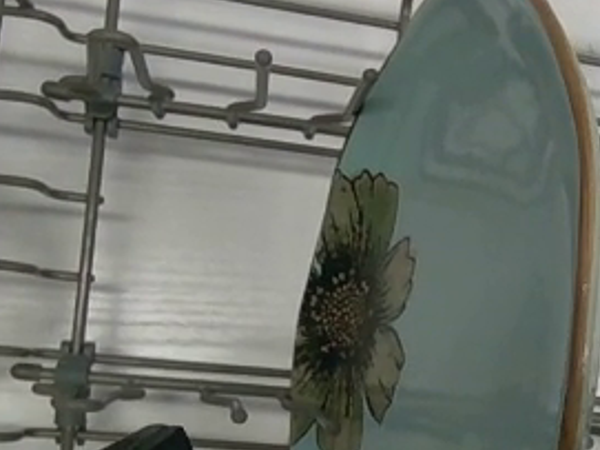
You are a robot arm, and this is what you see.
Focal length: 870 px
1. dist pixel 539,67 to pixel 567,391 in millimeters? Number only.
68
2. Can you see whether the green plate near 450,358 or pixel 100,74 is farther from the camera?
pixel 100,74
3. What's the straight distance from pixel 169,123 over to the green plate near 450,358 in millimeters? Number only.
201
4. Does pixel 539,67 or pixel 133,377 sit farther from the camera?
pixel 133,377
